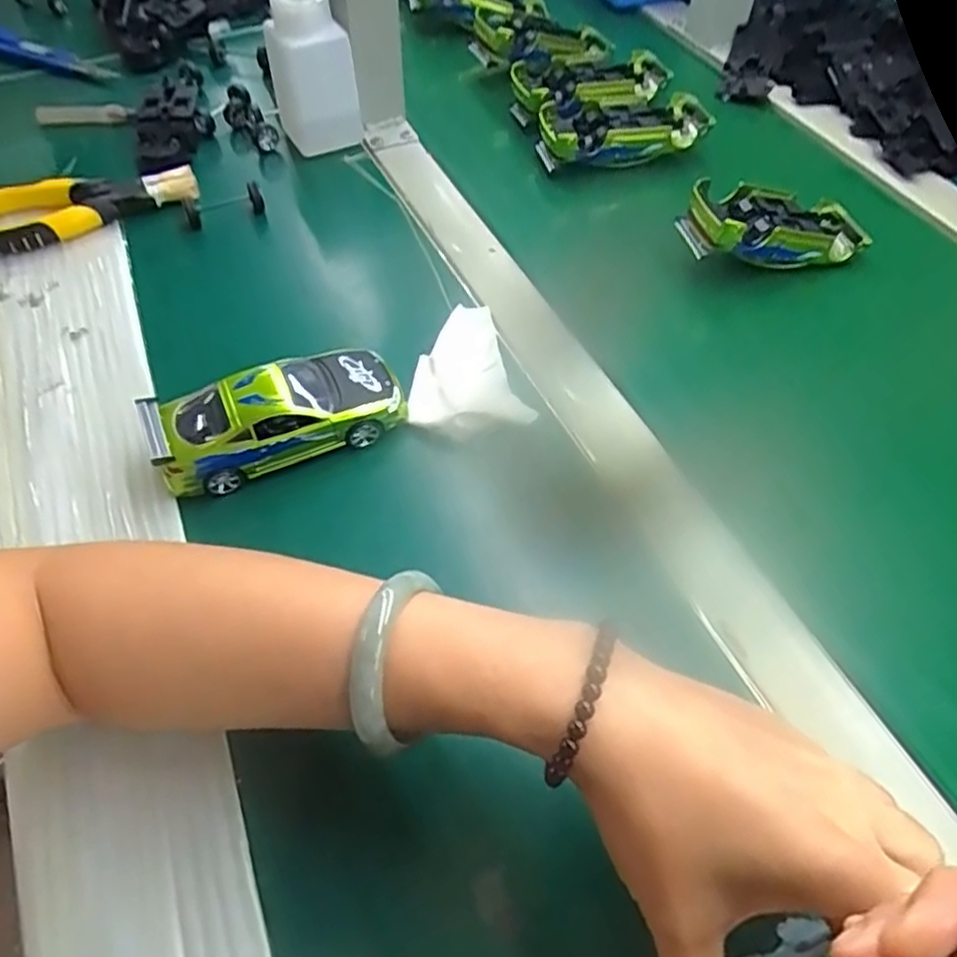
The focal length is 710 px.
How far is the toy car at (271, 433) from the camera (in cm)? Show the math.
Endpoints: (150, 459), (400, 385)
Physical size ≈ 13.9 cm
Apparent size = √((400 - 150)² + (459 - 385)²) = 261 px
Depth = focal length × physical size / apparent size = 710 × 13.9 / 261 = 37.8 cm
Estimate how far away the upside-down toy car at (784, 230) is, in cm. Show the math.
Endpoints: (680, 216), (871, 243)
Physical size ≈ 13.2 cm
Apparent size = √((871 - 680)² + (243 - 216)²) = 193 px
Depth = focal length × physical size / apparent size = 710 × 13.2 / 193 = 48.6 cm
